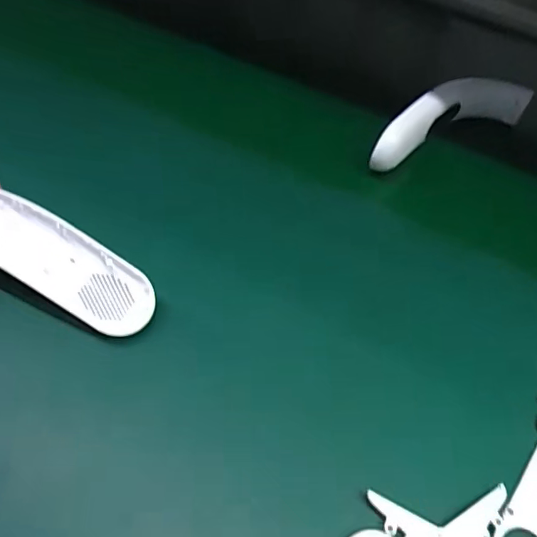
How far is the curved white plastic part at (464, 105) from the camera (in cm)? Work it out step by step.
Edge pixels: (371, 152), (533, 93)
Actual size ≈ 17.7 cm
Size in the image = √((533 − 371)² + (152 − 93)²) = 172 px
Focal length ≈ 510 px
Depth = focal length × actual size ÷ size in the image = 510 × 17.7 ÷ 172 = 52.5 cm
